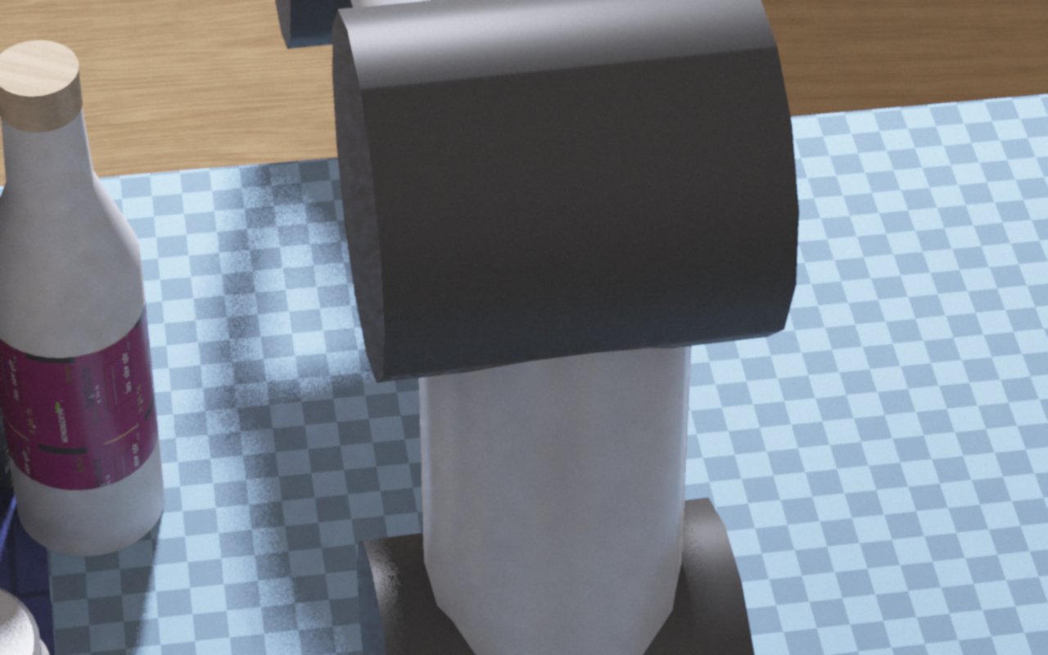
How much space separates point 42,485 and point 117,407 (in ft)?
0.17

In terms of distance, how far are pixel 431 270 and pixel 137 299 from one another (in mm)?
332

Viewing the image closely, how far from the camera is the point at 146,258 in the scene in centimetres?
129.3

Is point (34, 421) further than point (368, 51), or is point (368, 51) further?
point (34, 421)

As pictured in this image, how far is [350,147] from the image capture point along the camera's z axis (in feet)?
2.75

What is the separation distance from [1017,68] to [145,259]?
770 millimetres

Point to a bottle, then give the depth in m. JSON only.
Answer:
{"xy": [70, 323], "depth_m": 1.079}

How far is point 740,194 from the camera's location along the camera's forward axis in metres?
0.80

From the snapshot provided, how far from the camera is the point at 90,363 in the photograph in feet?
3.60

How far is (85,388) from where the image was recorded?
1105mm

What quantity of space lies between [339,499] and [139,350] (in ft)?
0.41

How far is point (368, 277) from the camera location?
2.720ft

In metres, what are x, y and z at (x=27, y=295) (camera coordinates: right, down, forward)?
(-0.182, -0.012, 1.073)

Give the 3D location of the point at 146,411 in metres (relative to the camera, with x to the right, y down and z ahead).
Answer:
(-0.147, 0.033, 1.140)

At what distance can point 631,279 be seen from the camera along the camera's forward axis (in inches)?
31.62

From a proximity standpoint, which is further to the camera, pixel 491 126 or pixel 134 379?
pixel 134 379

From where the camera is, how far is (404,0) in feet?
2.95

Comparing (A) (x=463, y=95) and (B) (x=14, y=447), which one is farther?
(B) (x=14, y=447)
